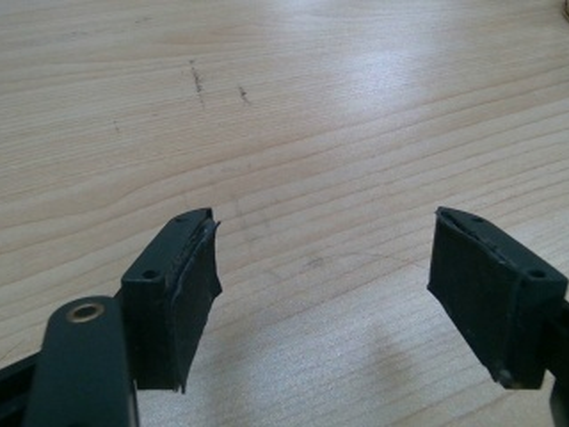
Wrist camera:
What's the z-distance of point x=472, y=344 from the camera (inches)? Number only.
3.3
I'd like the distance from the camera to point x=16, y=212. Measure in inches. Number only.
6.1
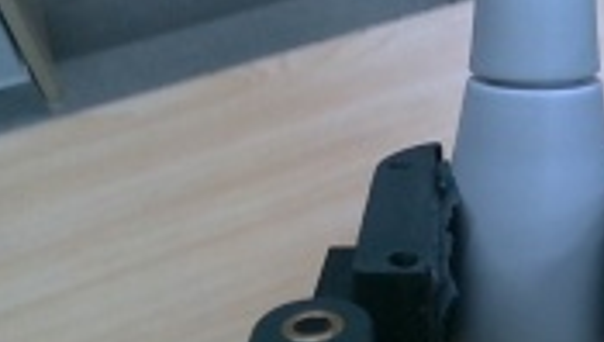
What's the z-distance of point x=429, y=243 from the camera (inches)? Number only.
3.1
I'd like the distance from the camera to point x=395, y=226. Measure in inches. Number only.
3.3
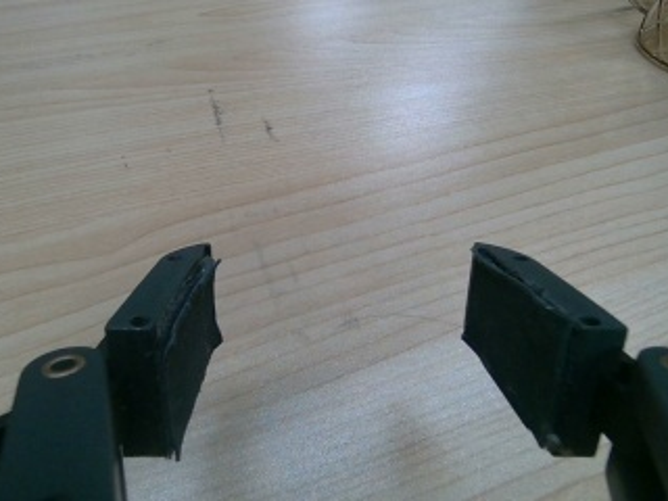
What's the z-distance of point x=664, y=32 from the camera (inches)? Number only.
9.8
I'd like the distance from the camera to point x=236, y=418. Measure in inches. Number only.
4.9
